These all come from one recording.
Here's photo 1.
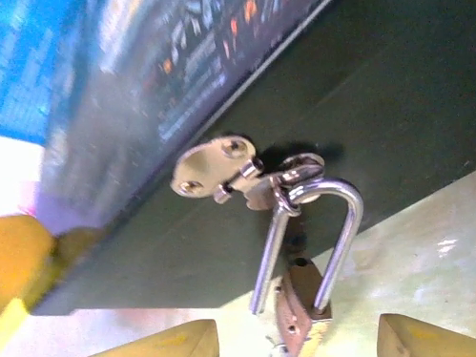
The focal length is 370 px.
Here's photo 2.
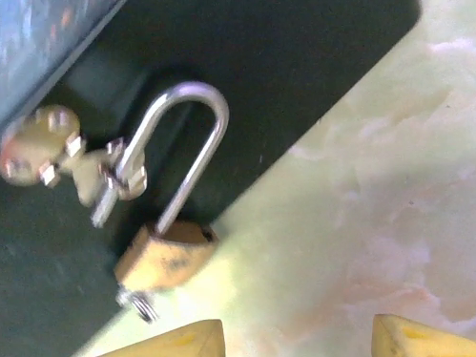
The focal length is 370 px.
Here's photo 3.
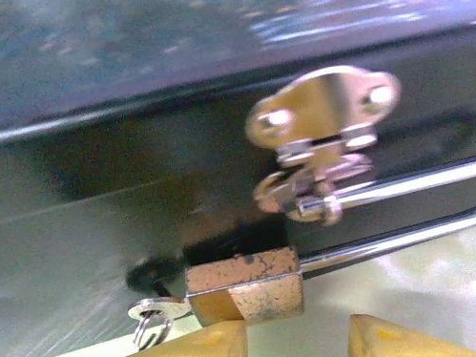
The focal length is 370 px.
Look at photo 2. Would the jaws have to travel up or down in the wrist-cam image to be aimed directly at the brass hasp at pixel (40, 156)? up
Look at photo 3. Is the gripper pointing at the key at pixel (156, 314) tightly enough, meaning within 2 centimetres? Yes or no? no
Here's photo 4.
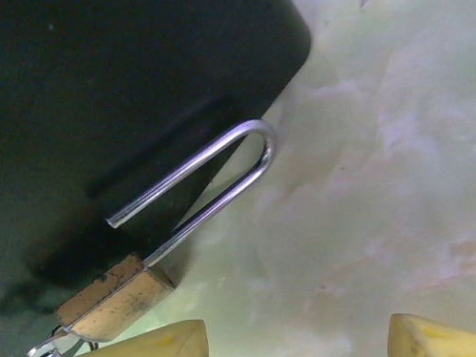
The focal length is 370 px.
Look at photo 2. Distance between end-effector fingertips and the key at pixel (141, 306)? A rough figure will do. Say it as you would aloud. nine centimetres
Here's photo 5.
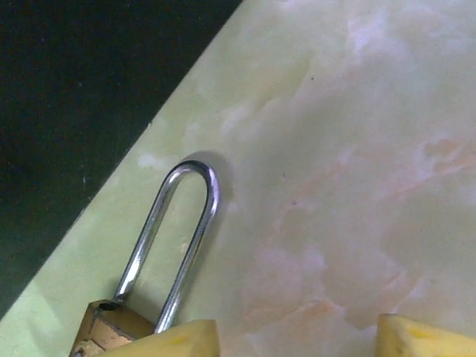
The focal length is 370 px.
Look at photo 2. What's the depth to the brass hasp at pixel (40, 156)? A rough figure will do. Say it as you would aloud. nine centimetres
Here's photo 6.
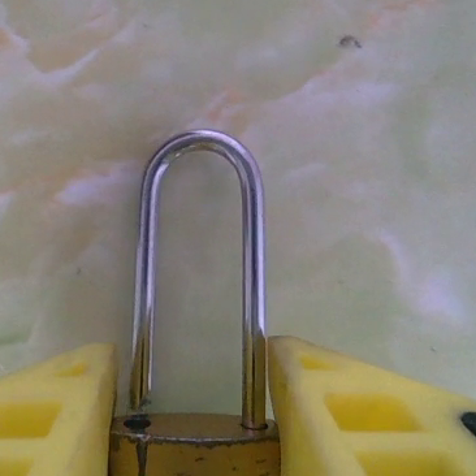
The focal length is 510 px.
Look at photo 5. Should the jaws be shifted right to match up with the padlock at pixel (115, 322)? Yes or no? no
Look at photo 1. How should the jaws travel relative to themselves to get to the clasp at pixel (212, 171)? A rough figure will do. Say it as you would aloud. left: two centimetres, then up: four centimetres, then forward: zero centimetres
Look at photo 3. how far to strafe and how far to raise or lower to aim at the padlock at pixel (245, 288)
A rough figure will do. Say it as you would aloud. left: one centimetre, then up: two centimetres
